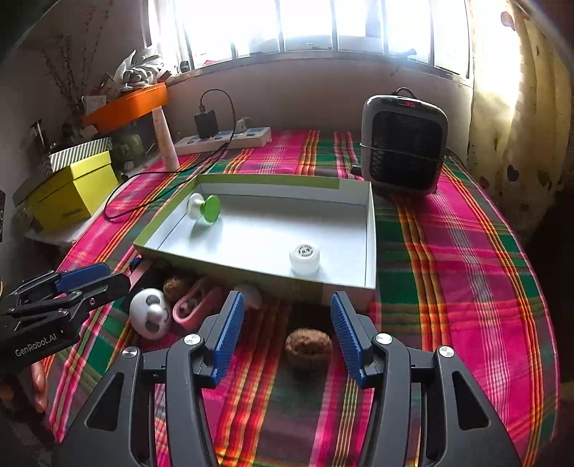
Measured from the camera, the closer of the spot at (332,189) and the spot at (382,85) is the spot at (332,189).
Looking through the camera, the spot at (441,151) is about 0.212m away.
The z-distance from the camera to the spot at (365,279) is 0.185m.
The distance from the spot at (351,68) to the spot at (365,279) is 0.539m.
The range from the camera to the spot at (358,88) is 0.448m.
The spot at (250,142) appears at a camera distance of 0.439m.
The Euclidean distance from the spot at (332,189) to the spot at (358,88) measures 0.404m.
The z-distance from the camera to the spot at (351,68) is 0.419m.
